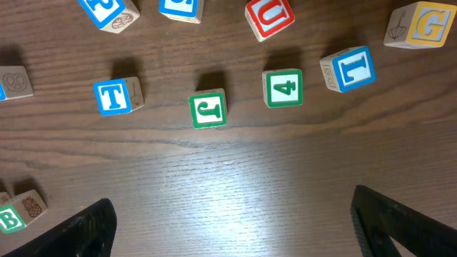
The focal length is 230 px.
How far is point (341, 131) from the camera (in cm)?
23.5
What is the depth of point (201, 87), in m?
0.229
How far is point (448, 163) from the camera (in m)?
0.239
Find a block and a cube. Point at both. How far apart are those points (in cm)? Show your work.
Block: pixel (118, 92), depth ≈ 20.3 cm
Cube: pixel (348, 68), depth ≈ 18.9 cm
Difference across the image ≈ 19.6 cm
Depth difference = 20.3 − 18.9 = 1.4 cm
Total distance = √(difference across the image² + depth difference²) = √(19.6² + 1.4²) = 19.6 cm
